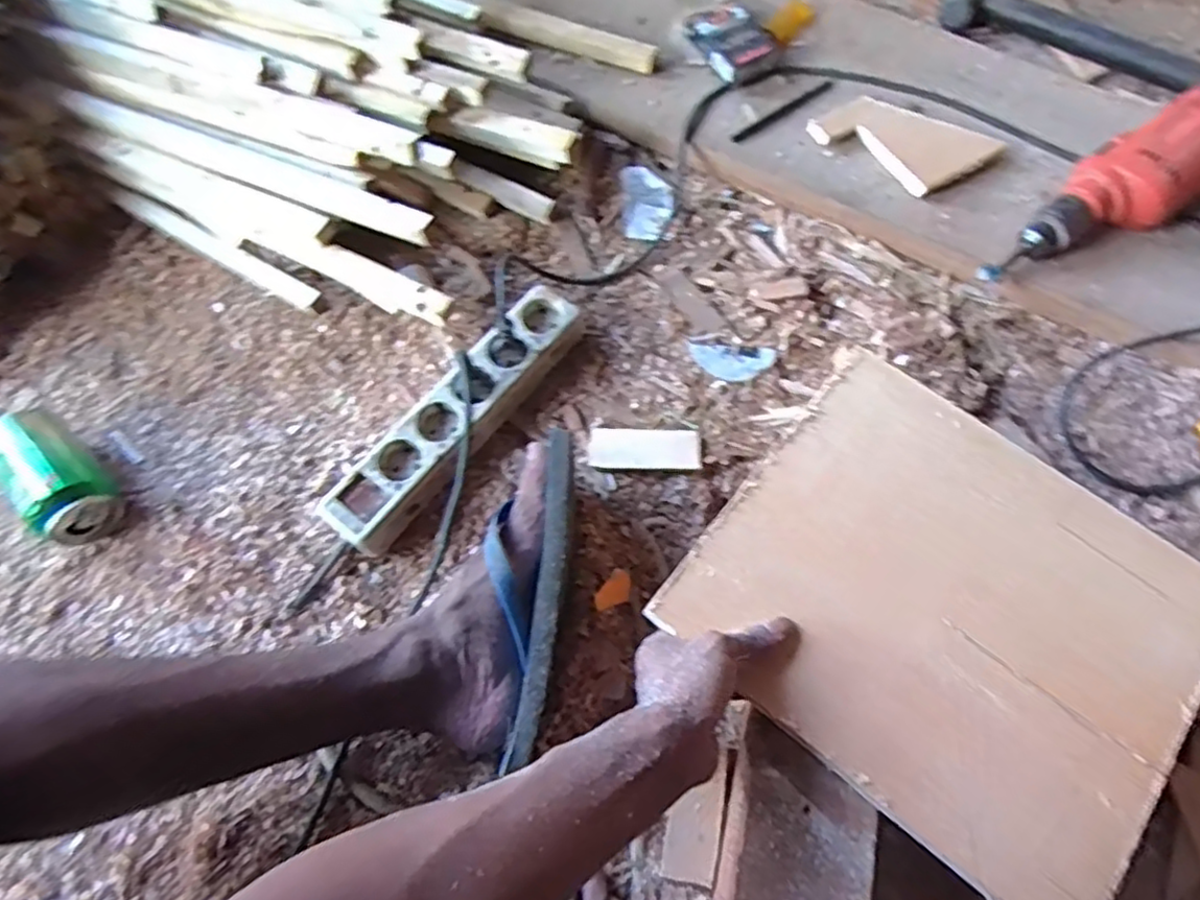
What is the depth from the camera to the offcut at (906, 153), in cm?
70.0
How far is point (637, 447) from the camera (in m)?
0.615
